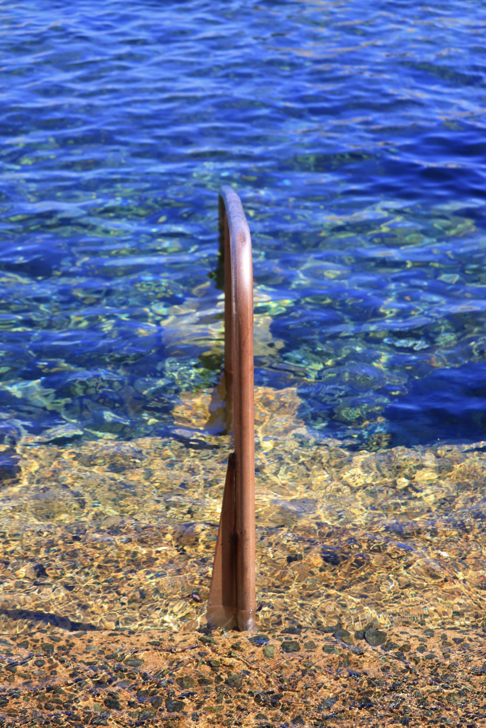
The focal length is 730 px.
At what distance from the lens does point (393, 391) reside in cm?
442

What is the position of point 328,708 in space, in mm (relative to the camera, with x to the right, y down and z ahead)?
(263, 1061, 2242)

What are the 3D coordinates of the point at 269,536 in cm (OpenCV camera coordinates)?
(11, 73, 311)

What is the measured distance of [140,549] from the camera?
3.00 metres

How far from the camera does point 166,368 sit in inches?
179

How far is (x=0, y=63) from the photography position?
9078mm

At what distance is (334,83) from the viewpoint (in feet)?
29.2

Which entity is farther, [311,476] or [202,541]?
[311,476]

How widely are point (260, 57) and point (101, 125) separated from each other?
285 cm

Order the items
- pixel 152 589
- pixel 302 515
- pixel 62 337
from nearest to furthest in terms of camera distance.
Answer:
pixel 152 589 → pixel 302 515 → pixel 62 337

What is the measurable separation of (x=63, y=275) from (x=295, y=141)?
3.24 m

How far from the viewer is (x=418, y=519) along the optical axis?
3316mm

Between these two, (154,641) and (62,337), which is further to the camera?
(62,337)

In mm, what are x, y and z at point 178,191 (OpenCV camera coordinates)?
(-579, -1555, 6551)

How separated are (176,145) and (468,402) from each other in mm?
4393

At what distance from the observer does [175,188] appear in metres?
6.60

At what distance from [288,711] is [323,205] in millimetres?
4871

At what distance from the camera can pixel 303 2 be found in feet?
38.1

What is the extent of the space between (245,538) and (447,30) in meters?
10.1

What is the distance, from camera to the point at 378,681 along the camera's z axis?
234 centimetres

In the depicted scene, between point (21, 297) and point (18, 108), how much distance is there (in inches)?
145

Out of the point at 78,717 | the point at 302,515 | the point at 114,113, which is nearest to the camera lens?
the point at 78,717

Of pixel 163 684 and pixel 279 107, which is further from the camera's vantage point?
pixel 279 107
